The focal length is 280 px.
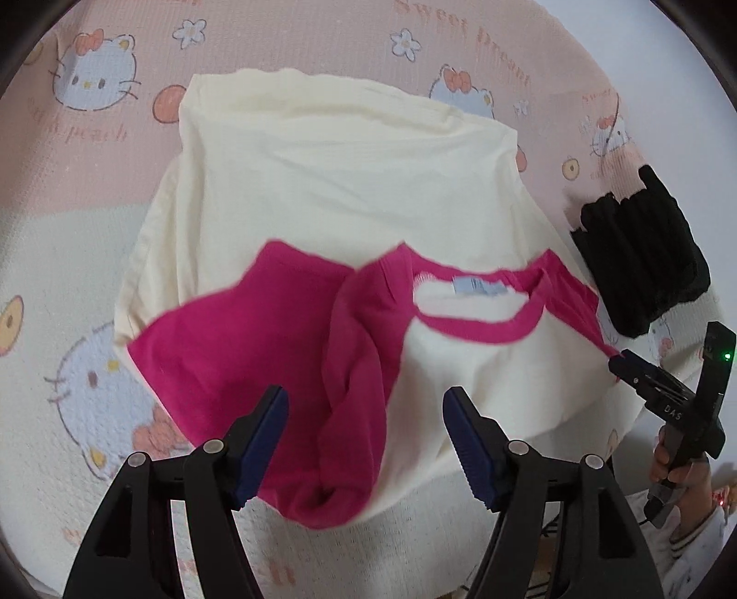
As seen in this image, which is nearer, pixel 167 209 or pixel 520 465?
pixel 520 465

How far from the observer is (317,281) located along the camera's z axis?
194 mm

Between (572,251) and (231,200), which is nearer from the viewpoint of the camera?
(231,200)

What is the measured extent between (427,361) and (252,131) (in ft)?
0.919

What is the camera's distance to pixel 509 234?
0.302 meters

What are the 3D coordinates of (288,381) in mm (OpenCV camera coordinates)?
(-45, 42, 158)

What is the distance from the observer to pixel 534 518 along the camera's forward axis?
4.3 cm

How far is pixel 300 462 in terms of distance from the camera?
0.133m

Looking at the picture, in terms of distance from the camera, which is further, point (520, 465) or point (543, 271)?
point (543, 271)

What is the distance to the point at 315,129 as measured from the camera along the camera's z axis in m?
0.265

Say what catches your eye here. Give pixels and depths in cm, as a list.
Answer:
- pink collar [483, 329]: 22.5 cm
- cream T-shirt [345, 184]: 25.1 cm
- pink sleeve [240, 331]: 16.0 cm

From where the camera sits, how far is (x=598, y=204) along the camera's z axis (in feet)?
1.075

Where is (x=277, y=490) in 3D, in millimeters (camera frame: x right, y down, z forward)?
(-46, 94, 121)

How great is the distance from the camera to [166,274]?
171 millimetres

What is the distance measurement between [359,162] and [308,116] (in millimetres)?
89

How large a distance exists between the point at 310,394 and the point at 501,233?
10.76 inches

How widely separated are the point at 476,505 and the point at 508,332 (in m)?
0.152

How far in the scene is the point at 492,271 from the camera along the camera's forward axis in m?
0.261
